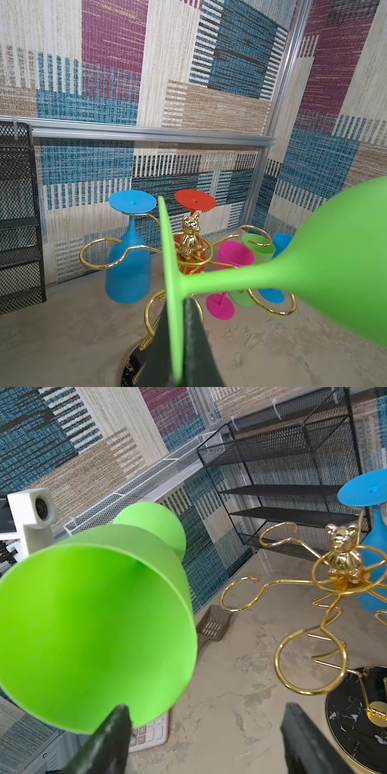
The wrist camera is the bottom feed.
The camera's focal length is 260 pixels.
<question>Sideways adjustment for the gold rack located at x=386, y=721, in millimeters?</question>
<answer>right 265</answer>
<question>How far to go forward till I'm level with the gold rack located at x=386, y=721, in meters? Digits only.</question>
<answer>0.179</answer>
